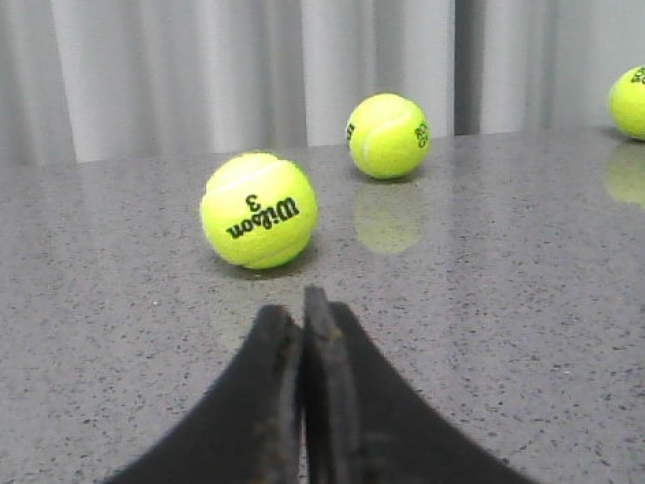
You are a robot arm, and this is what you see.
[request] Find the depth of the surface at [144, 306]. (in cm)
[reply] Approx. 36.5 centimetres.
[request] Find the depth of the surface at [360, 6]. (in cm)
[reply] Approx. 63.9 centimetres.
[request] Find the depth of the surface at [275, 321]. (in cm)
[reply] Approx. 11.4 centimetres.
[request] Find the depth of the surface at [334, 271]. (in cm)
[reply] Approx. 39.2 centimetres.
